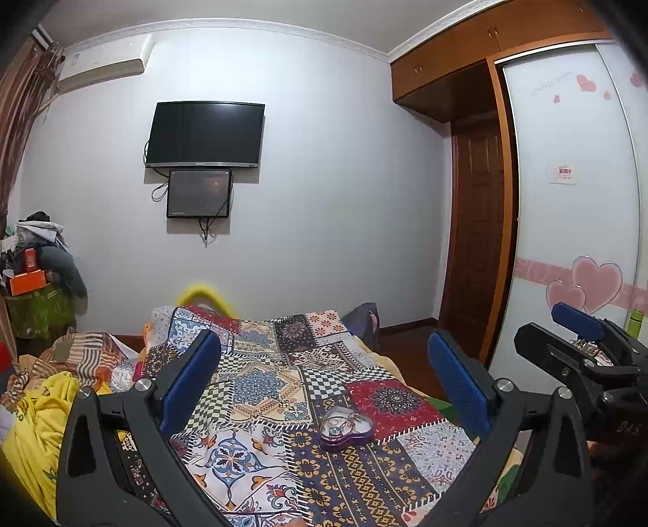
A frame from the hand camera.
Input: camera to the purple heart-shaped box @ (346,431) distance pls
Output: 0.36 m.
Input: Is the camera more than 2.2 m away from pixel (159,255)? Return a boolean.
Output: False
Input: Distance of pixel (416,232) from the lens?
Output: 2.02 m.
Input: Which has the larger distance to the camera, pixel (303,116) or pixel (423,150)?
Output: Pixel (423,150).
